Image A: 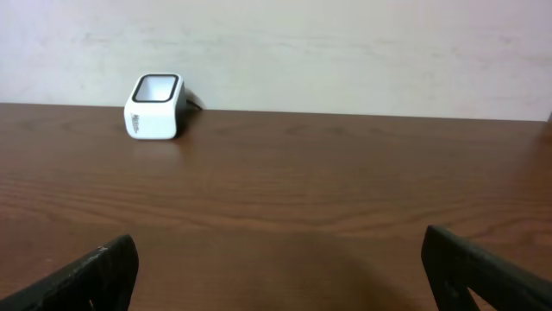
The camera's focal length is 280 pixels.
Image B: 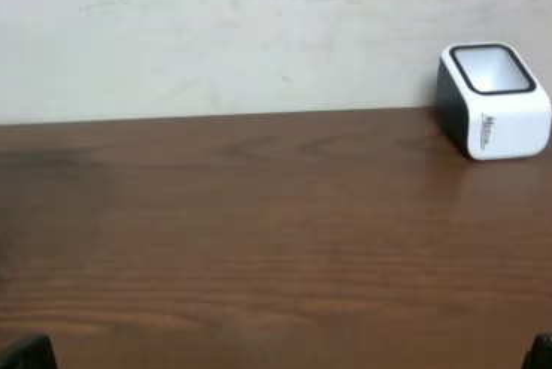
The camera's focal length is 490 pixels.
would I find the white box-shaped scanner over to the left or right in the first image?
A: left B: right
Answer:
A
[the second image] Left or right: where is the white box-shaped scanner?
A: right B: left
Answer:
A
